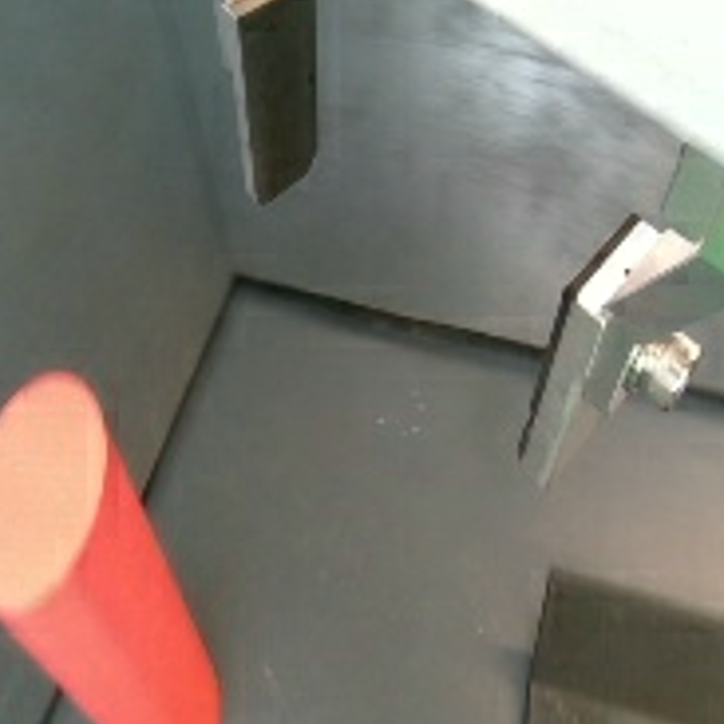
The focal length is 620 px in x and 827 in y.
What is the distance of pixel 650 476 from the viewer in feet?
1.079

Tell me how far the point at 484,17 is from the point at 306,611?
263 millimetres

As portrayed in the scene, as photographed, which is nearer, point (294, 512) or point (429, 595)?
point (429, 595)

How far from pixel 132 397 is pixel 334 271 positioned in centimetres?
13.2

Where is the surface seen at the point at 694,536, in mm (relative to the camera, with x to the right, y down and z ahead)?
(170, 67, 311)

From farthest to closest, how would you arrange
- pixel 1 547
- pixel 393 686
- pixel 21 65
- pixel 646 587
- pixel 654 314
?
pixel 21 65
pixel 646 587
pixel 393 686
pixel 1 547
pixel 654 314

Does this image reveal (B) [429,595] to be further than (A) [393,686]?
Yes

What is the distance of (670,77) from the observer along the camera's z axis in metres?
0.071

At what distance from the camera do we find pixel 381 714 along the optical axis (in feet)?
0.890

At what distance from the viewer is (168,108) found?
38.7 cm

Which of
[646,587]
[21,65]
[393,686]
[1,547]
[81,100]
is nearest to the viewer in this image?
[1,547]

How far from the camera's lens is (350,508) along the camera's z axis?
324 millimetres

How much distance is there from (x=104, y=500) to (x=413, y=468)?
201mm

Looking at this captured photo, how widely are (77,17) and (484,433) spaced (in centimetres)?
28.7

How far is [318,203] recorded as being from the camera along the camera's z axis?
38.6cm

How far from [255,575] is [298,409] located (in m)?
0.080

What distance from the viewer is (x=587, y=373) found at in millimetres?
116

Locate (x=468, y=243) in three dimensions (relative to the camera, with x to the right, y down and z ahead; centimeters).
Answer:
(6.3, -5.2, 36.8)

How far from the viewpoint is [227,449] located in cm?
34.4

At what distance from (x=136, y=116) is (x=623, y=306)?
33.3cm

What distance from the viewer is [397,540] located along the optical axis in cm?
31.4

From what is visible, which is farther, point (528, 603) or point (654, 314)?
point (528, 603)

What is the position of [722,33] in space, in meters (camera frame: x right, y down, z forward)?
(0.038, -0.026, 0.066)
